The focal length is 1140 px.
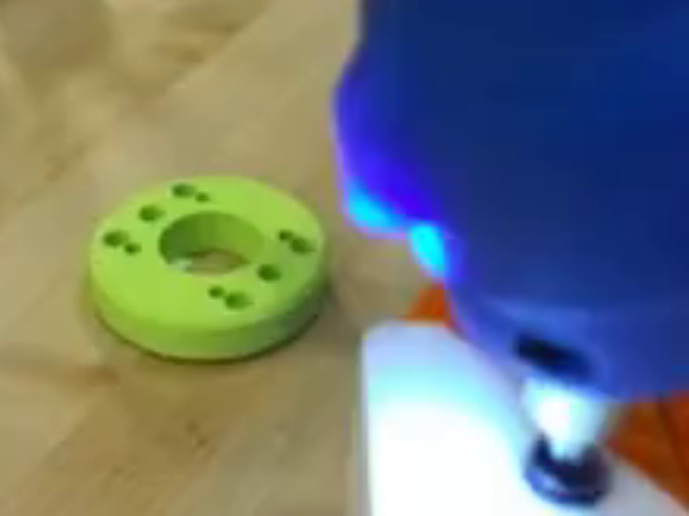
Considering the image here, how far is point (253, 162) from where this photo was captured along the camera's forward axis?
50.1 cm

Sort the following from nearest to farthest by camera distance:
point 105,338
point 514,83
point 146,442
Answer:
point 514,83 < point 146,442 < point 105,338

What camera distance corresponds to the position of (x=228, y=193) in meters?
0.446

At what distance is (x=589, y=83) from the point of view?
9.6 centimetres

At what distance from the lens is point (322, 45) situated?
0.585m

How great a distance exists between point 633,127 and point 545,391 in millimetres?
27

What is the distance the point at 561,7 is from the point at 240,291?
1.030ft

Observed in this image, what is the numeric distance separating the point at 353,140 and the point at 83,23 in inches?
20.03

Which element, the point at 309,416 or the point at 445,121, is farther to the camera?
the point at 309,416

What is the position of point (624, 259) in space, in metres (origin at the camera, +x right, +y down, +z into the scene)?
(0.026, 0.000, 0.108)

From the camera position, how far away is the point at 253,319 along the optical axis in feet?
1.288

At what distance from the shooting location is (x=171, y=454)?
14.60 inches

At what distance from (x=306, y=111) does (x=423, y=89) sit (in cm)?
43.3

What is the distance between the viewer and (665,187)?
0.101m

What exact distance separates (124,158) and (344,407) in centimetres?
17.2

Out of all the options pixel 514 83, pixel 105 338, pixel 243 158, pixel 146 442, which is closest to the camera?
pixel 514 83

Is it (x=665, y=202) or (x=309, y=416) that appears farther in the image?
(x=309, y=416)

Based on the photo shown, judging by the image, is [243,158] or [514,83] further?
[243,158]

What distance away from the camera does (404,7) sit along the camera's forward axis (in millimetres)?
104

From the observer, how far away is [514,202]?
0.353ft

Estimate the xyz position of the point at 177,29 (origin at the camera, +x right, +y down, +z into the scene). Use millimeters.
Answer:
(-88, -120, 592)

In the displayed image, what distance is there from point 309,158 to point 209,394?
0.480 ft

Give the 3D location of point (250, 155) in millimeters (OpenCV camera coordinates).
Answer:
(-42, -45, 503)
